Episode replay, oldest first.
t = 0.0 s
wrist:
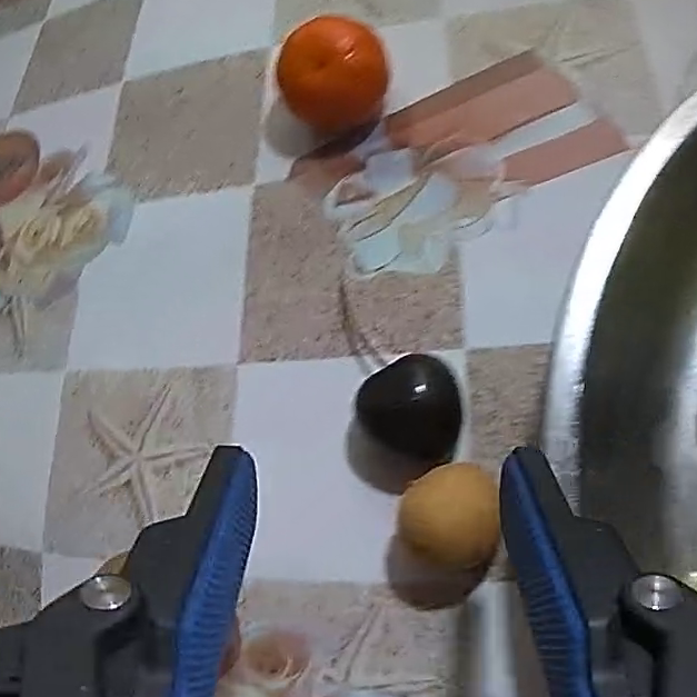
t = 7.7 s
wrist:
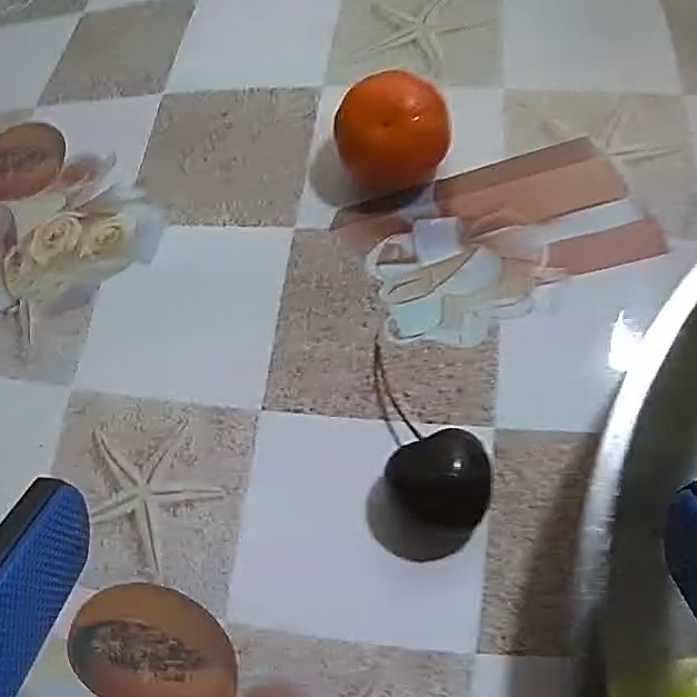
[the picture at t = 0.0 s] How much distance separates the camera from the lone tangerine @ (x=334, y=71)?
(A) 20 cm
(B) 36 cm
A
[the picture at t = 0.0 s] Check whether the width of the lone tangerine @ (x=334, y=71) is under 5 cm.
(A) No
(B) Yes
B
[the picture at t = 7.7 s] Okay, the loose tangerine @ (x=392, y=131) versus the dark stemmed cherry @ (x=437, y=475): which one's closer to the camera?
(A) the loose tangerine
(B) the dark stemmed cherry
B
